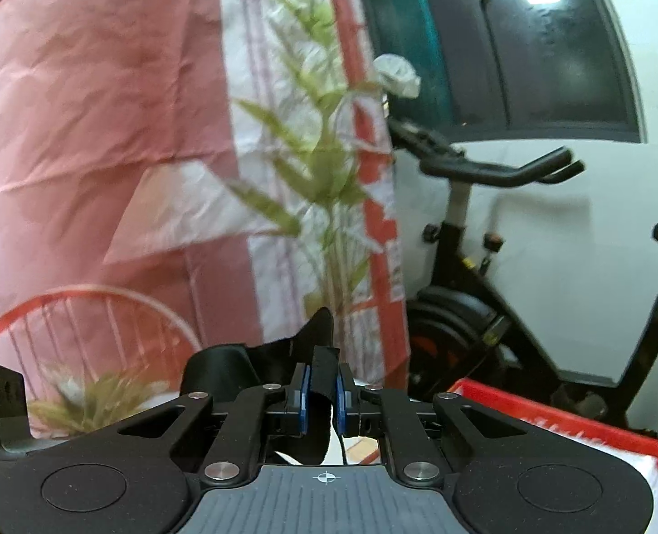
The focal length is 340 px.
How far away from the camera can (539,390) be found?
0.701 m

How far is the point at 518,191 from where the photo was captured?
2.988 feet

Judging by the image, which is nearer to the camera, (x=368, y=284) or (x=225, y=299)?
(x=225, y=299)

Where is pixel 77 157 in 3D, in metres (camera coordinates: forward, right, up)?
(0.327, -0.318, 0.146)

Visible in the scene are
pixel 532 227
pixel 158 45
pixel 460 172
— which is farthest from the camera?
pixel 532 227

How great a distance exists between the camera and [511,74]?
92.4cm

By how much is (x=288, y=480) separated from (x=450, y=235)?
32.87 inches

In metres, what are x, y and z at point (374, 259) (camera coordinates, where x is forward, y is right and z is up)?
(0.735, 0.099, 0.016)

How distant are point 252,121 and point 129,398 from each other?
0.461m

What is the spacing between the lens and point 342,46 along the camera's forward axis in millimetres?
617

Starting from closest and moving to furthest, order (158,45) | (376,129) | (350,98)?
(158,45) < (350,98) < (376,129)

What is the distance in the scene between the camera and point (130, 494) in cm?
4.4

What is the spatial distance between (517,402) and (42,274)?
0.591 m

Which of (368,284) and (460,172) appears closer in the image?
(460,172)

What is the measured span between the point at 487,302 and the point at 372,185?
0.411 m

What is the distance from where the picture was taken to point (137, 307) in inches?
15.88

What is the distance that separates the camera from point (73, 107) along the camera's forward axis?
31.0cm

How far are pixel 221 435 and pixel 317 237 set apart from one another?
558 mm

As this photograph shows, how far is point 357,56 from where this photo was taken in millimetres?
647

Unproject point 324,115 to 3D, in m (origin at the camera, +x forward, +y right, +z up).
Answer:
(0.601, -0.009, 0.290)

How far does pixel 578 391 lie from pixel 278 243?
760 millimetres

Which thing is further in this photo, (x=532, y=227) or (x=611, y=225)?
(x=532, y=227)

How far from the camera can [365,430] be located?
0.094 meters
